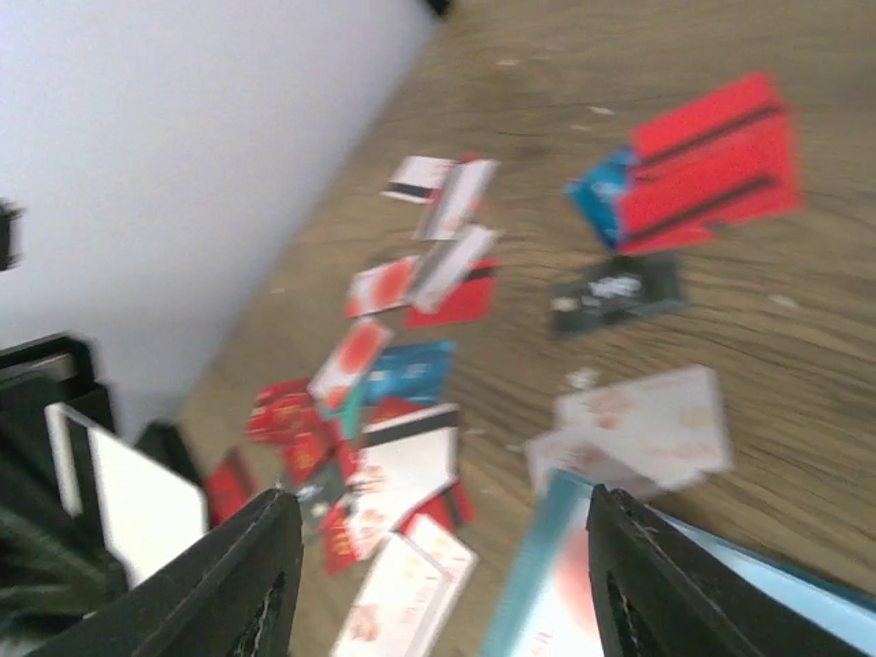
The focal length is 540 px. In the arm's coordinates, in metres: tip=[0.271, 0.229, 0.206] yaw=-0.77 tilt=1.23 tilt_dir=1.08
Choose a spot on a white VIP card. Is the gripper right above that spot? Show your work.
White VIP card: at (445, 266)
Going straight down, the gripper lands: below the picture
Gap right in the picture ≈ -0.136 m
Gap up in the picture ≈ 0.301 m
Picture right, in the arm's axes = (cos(yaw), sin(yaw)) = (cos(-0.77), sin(-0.77)) = (0.718, -0.696)
Picture up, in the arm's axes = (-sin(yaw), cos(yaw)) = (0.696, 0.718)
Move = gap right × picture right + gap up × picture up = -0.136 × (0.718, -0.696) + 0.301 × (0.696, 0.718) = (0.112, 0.311) m
New position = tip + move = (0.271, 0.229) + (0.112, 0.311) = (0.383, 0.540) m
Distance to move = √(0.112² + 0.311²) = 0.331 m
Lined up (within 0.02 m)? 0.331 ≥ 0.02, so no
